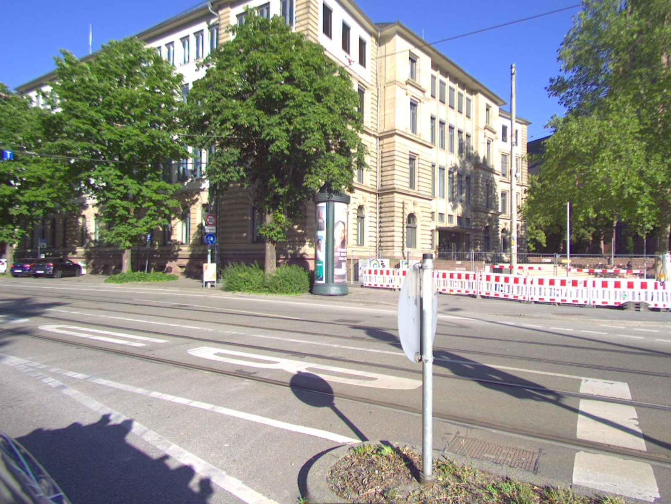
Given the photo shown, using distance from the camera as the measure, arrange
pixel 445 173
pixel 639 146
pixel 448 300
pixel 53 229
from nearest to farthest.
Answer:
pixel 448 300, pixel 639 146, pixel 445 173, pixel 53 229

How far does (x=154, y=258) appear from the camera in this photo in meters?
33.8

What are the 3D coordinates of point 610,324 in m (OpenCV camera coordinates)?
(7.12, 1.83, 10.53)

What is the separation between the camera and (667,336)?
8598 millimetres

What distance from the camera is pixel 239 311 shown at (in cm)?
1260

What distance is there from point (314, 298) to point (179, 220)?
1966 cm

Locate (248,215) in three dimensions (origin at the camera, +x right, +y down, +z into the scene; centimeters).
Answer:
(-583, -238, 2842)

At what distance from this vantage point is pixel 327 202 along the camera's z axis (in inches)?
717

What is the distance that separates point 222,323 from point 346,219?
962cm

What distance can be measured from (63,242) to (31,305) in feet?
109

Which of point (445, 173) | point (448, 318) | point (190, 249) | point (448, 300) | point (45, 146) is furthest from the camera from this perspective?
point (445, 173)

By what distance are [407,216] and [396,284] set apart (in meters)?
9.76

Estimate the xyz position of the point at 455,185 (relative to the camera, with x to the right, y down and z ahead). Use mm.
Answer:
(11832, -6404, 40600)

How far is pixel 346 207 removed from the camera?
1867 centimetres

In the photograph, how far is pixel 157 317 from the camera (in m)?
11.4

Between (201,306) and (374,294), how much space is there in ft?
27.4

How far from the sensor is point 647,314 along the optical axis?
12804mm

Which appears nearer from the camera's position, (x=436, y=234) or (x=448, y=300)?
(x=448, y=300)

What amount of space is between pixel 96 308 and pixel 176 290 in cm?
875

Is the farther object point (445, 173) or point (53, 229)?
point (53, 229)

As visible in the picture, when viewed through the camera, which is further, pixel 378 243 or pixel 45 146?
pixel 378 243

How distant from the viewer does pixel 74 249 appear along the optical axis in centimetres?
4068

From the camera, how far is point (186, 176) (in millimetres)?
39732
